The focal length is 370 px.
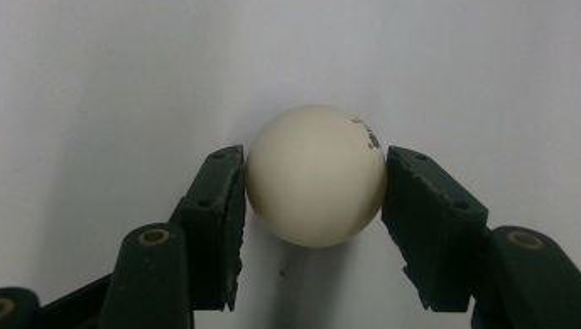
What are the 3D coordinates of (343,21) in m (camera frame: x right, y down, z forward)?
(0.020, -0.054, 0.137)

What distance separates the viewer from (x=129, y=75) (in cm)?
13.5

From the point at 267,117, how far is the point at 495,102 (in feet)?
0.278

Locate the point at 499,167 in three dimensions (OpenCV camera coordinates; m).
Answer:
(0.076, 0.001, 0.135)

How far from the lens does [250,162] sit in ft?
0.296

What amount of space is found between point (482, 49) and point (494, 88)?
1.5cm

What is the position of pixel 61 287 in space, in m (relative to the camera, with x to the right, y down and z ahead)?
(-0.082, 0.044, 0.131)

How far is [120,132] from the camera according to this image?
5.28 inches

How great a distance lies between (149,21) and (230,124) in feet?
0.167

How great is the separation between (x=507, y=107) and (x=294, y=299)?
10.5 cm

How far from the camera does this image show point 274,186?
3.28 inches

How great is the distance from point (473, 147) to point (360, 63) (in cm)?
5.2

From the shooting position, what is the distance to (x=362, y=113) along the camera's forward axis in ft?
0.444

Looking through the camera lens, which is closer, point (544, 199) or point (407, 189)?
point (407, 189)

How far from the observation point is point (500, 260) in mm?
61

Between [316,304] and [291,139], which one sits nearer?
[291,139]

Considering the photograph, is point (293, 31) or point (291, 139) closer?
point (291, 139)

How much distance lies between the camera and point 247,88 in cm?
13.5

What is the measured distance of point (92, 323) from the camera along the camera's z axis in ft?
0.202

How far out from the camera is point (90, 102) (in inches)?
5.30

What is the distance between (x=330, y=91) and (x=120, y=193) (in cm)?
8.5
